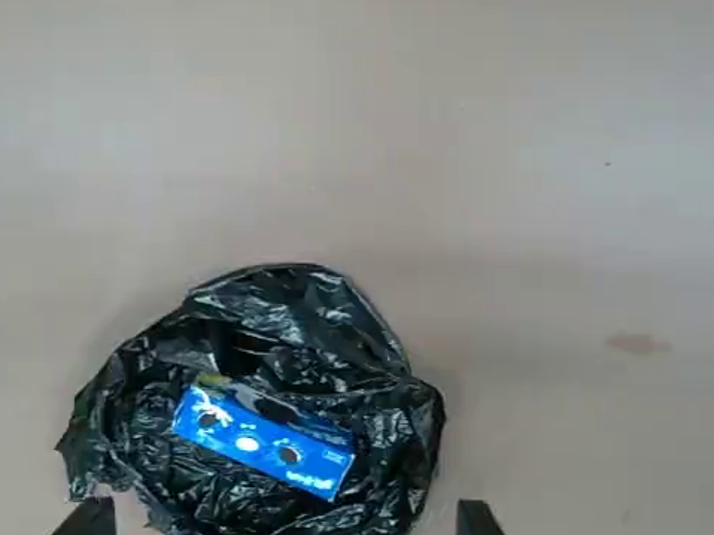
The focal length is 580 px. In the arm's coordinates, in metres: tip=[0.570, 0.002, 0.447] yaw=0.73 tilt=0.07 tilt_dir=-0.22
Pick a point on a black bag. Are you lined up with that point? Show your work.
Black bag: at (289, 331)
Going straight down, the gripper lands at: (300, 300)
Error right in the image ≈ -0.010 m
Error up in the image ≈ -0.023 m
Image right, in the arm's axes = (cos(yaw), sin(yaw)) = (cos(0.73), sin(0.73)) = (0.745, 0.667)
Image up, in the arm's axes = (-sin(yaw), cos(yaw)) = (-0.667, 0.745)
Move = error right × image right + error up × image up = -0.010 × (0.745, 0.667) + (-0.023) × (-0.667, 0.745) = (0.008, -0.024) m
New position = tip + move = (0.570, 0.002) + (0.008, -0.024) = (0.578, -0.022) m
Length of the move = √(0.008² + (-0.024)²) = 0.025 m
Lined up (within 0.02 m)? 0.025 ≥ 0.02, so no
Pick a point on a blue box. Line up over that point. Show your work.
Blue box: at (213, 418)
Going straight down, the gripper lands at: (300, 300)
Error right in the image ≈ -0.086 m
Error up in the image ≈ -0.116 m
Image right, in the arm's axes = (cos(yaw), sin(yaw)) = (cos(0.73), sin(0.73)) = (0.745, 0.667)
Image up, in the arm's axes = (-sin(yaw), cos(yaw)) = (-0.667, 0.745)
Move = error right × image right + error up × image up = -0.086 × (0.745, 0.667) + (-0.116) × (-0.667, 0.745) = (0.013, -0.144) m
New position = tip + move = (0.570, 0.002) + (0.013, -0.144) = (0.583, -0.142) m
Length of the move = √(0.013² + (-0.144)²) = 0.145 m
Already lined up (within 0.02 m)? 0.145 ≥ 0.02, so no
